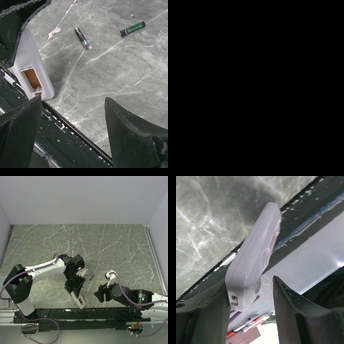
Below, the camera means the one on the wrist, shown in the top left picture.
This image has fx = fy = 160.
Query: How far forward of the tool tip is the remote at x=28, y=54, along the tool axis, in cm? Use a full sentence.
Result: Counting only the direction the gripper points, the remote at x=28, y=54 is ahead of the jaw tips by 9.6 cm.
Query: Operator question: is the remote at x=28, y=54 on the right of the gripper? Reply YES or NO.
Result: NO
